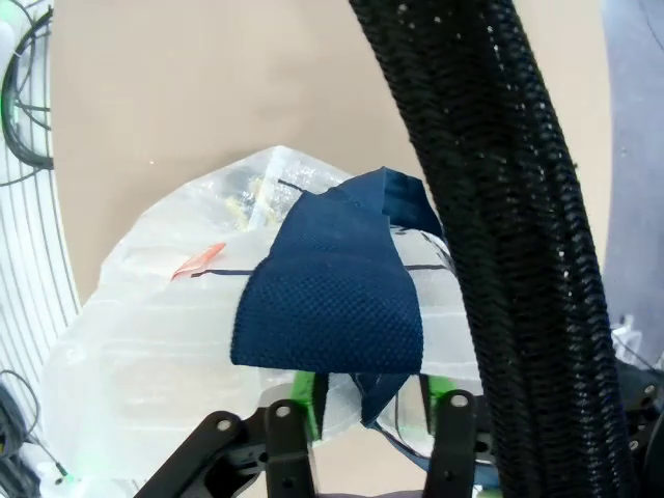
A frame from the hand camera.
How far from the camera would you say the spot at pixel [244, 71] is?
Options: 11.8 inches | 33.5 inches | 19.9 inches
11.8 inches
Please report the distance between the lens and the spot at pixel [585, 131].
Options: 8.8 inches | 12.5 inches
12.5 inches
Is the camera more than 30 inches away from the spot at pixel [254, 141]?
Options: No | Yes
No
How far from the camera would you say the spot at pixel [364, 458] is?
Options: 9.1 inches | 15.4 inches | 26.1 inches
15.4 inches
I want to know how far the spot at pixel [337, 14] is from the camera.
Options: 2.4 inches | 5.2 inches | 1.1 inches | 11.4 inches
11.4 inches
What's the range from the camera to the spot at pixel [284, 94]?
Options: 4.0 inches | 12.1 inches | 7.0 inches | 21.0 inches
12.1 inches
